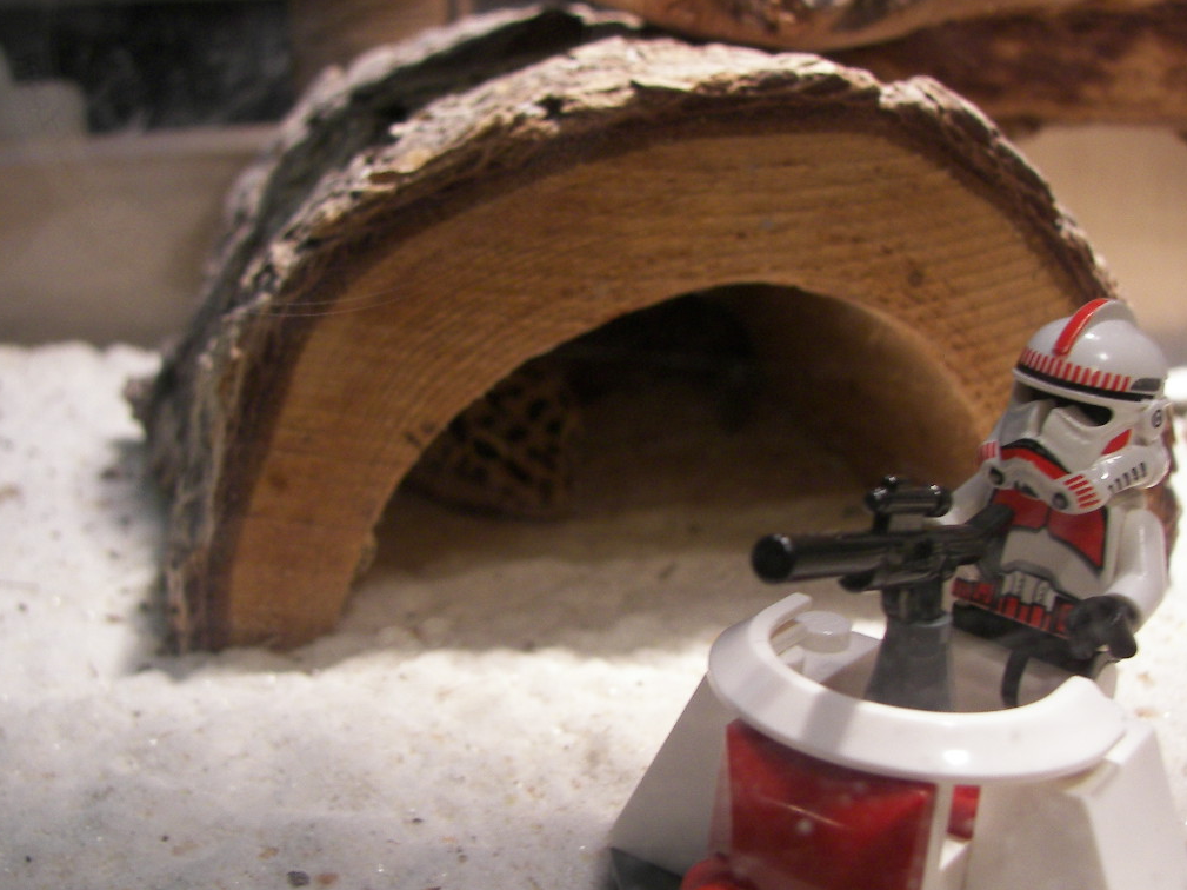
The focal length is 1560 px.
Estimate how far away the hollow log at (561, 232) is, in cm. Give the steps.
Edge pixels: (134, 411), (1050, 188)
True size: about 13.3 cm
Size in pixels = sqrt((1050 - 134)^2 + (411 - 188)^2) = 943 px
Distance from the camera = focal length * true size / size in pixels = 1560 * 13.3 / 943 = 22.0 cm
